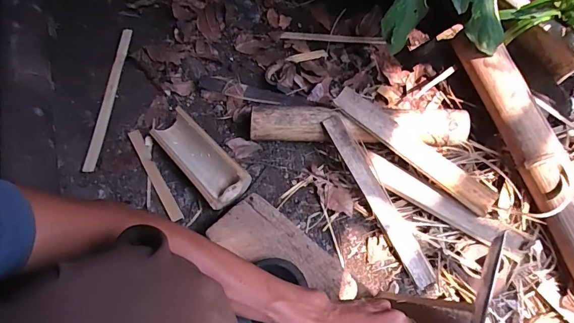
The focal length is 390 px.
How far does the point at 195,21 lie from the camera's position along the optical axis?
3.216 feet

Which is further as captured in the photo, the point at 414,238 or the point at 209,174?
the point at 209,174

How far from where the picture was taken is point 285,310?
389 millimetres

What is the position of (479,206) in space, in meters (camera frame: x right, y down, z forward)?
(0.348, 0.082, 0.699)

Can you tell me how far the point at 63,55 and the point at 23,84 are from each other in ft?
0.545

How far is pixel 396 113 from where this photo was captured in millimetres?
784

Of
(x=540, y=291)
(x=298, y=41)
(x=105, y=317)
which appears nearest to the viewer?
(x=105, y=317)

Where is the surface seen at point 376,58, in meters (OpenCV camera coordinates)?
(0.220, -0.254, 0.956)

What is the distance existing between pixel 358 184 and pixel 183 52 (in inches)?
21.15

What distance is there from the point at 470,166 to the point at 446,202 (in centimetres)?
12.7

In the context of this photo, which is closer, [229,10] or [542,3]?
[542,3]

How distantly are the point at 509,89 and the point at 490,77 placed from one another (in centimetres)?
4.2

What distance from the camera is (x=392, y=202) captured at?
74.3 centimetres

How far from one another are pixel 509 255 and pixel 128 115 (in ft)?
2.628

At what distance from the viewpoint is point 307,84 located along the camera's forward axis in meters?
0.892

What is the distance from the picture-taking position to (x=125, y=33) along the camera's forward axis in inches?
37.97

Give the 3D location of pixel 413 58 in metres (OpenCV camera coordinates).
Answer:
(0.294, -0.239, 0.896)

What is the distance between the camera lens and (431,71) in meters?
0.849

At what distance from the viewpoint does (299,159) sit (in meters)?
0.793

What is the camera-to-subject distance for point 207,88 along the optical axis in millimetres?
881

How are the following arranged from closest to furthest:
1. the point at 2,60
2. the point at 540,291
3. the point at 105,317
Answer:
1. the point at 105,317
2. the point at 540,291
3. the point at 2,60

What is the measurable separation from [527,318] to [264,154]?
0.557m
